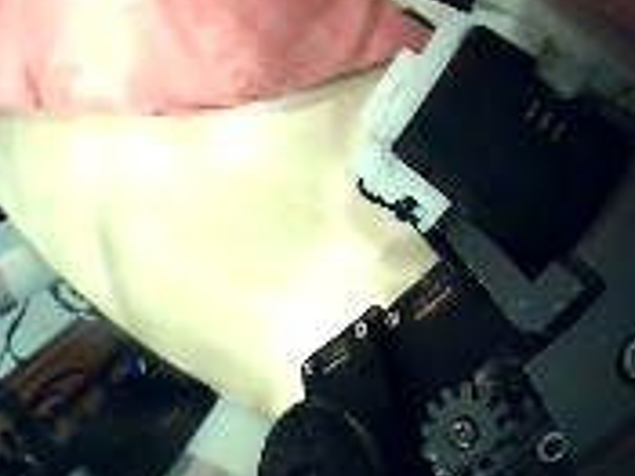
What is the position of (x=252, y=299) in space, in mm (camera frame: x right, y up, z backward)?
(-46, -45, -196)

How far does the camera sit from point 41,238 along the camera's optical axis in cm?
28.8

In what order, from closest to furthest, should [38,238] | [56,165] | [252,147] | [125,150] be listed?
[252,147] → [125,150] → [56,165] → [38,238]

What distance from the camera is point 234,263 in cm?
18.2

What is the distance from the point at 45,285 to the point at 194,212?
466 millimetres

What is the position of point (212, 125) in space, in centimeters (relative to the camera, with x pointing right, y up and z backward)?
(-5.8, 6.0, -13.4)

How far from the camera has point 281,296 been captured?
18.6 centimetres

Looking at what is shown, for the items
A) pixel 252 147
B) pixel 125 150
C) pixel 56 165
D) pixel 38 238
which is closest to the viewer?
pixel 252 147

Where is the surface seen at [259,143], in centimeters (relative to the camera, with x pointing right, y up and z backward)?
(-3.0, 4.8, -13.3)

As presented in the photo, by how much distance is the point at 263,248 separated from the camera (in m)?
0.169

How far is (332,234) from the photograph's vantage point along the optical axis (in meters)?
0.151

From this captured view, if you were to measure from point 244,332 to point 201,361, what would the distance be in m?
0.101

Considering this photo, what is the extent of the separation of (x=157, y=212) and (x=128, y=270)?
9.9 centimetres

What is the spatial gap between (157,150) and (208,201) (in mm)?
49

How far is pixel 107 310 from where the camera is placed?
303mm

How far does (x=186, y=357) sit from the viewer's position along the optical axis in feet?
0.925

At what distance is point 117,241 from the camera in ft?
0.704

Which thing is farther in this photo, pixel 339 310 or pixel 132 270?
pixel 132 270

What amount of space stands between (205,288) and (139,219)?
7.5 centimetres

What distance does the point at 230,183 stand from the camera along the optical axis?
150 millimetres

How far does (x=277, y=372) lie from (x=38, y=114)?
34.8 cm

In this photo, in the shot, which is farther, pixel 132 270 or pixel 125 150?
pixel 132 270

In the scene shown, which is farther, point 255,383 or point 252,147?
point 255,383
